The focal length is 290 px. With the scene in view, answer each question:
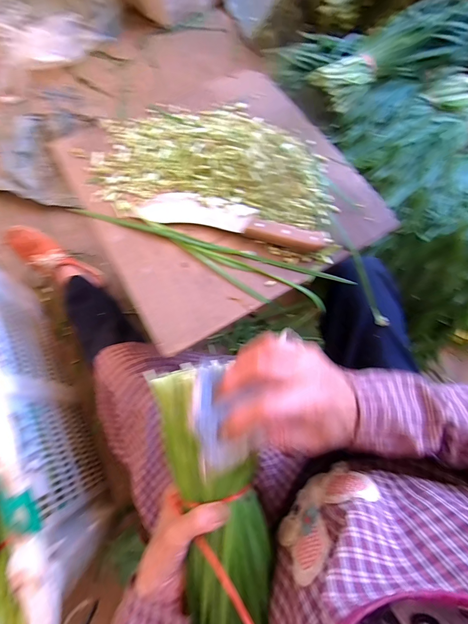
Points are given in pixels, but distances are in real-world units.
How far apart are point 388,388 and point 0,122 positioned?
127.3 centimetres

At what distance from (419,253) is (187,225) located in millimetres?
490

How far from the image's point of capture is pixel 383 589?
0.187 meters

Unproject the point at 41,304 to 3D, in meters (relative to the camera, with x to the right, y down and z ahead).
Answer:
(-0.484, -0.018, 0.729)

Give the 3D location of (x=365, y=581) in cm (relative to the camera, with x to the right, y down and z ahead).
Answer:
(8.8, 17.9, 19.2)

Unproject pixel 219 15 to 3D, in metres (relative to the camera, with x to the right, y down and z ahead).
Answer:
(-0.055, -1.143, 1.116)

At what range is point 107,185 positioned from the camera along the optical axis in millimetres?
468

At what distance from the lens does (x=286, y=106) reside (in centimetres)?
54.4

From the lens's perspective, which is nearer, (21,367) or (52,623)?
(52,623)

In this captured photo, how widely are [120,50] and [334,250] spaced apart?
1.248m

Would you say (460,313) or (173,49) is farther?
(173,49)

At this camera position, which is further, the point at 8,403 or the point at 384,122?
the point at 384,122

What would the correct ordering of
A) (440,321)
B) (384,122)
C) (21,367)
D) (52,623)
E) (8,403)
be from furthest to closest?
(440,321), (384,122), (21,367), (8,403), (52,623)

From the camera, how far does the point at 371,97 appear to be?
0.626 meters

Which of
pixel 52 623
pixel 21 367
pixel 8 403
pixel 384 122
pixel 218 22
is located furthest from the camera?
pixel 218 22

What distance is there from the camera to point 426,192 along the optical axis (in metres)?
0.602

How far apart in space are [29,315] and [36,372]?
15.9cm

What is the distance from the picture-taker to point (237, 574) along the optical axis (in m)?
0.267

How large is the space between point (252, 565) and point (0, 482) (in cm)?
30.2

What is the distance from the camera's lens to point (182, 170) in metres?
0.470

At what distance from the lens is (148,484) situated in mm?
437

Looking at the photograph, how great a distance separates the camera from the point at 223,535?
0.887ft

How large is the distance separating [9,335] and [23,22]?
1.232 metres
